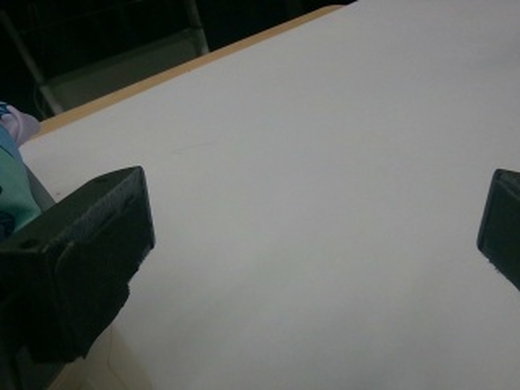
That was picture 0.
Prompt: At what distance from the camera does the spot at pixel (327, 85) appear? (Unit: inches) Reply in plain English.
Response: Approximately 13.8 in.

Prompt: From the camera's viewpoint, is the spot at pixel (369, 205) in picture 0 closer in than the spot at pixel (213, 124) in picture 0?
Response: Yes.

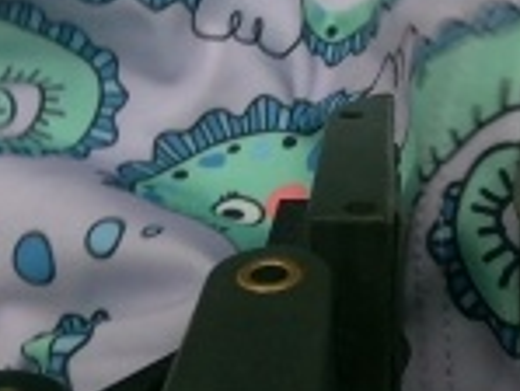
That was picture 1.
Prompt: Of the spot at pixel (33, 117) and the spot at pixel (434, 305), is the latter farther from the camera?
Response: No.

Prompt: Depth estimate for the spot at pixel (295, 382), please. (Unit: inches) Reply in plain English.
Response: Somewhere near 2.5 in.

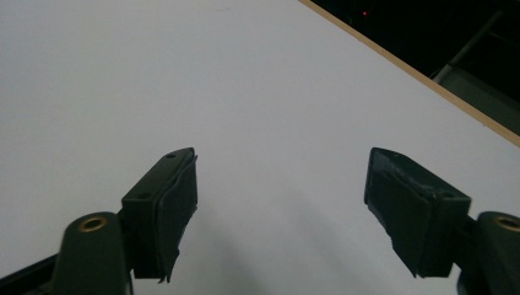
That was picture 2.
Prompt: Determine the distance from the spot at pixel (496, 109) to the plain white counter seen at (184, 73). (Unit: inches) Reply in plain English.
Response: Straight line: 66.6 in.

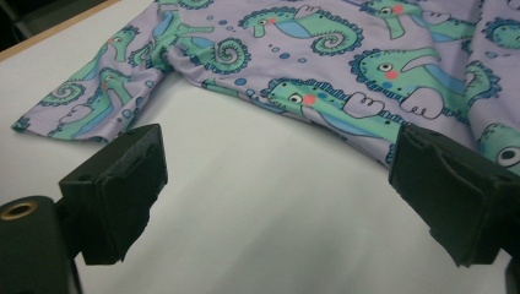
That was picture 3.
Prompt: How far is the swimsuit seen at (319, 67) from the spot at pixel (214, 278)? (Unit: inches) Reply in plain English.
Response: Roughly 6.2 in in a straight line.

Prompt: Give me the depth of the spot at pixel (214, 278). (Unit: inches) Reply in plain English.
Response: Roughly 4.6 in from the viewpoint.

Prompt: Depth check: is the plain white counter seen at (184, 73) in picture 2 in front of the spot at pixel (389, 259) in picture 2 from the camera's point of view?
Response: No.

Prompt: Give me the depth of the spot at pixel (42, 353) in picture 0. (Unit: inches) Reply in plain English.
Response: About 2.5 in.

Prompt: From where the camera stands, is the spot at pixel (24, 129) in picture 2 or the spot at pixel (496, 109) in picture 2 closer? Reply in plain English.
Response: The spot at pixel (24, 129) in picture 2, by the look of it.

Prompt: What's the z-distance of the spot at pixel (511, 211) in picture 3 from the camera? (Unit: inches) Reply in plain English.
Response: 2.4 in.

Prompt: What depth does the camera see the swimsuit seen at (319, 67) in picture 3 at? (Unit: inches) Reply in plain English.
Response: It's about 7.8 in away.

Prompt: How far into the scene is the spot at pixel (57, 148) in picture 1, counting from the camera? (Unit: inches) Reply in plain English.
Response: Roughly 5.9 in.

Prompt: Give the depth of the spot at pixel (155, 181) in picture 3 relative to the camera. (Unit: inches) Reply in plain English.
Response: 3.5 in or so.

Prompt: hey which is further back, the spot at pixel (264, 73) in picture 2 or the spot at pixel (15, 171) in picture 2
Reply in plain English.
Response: That's the spot at pixel (264, 73) in picture 2.

